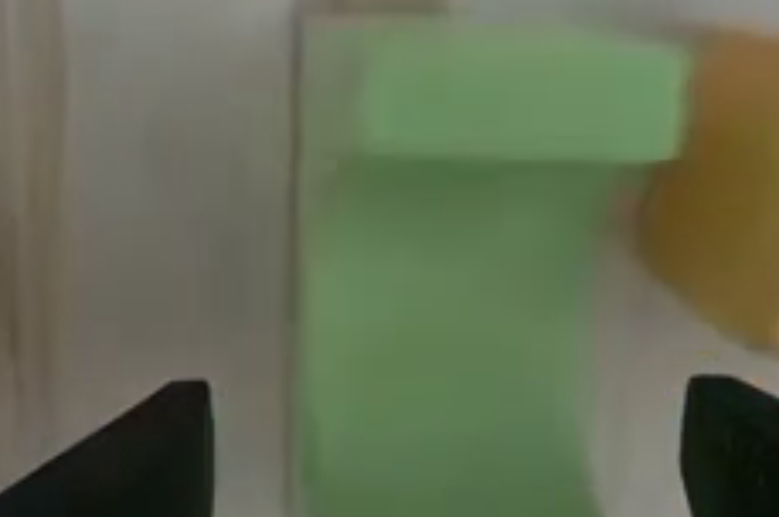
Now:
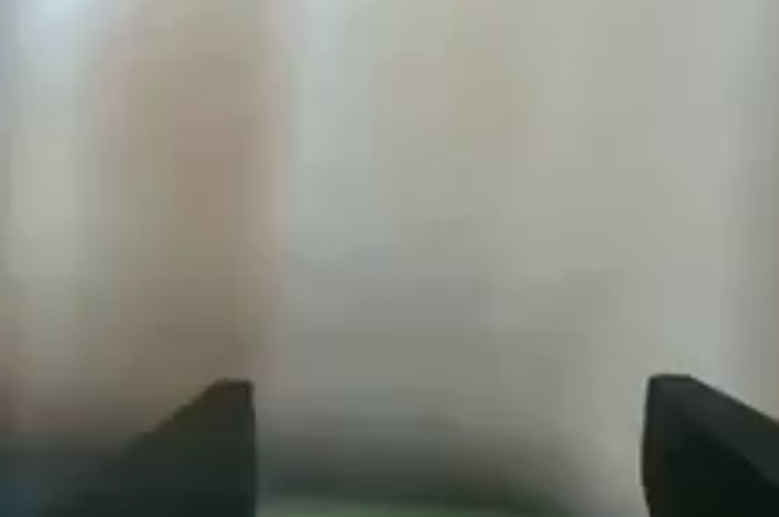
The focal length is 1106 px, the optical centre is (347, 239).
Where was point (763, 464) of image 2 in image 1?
on the gripper
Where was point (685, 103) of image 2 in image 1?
out of view
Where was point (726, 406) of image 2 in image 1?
on the gripper
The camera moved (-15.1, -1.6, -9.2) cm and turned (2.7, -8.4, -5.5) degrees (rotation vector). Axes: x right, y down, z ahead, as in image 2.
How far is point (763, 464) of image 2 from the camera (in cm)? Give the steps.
In image 1: it moves with the camera, so can't triangulate
Depth by eye ≈ 8.3 cm
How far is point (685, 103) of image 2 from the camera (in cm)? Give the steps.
In image 1: out of view, so can't triangulate
Depth by eye ≈ 19.9 cm
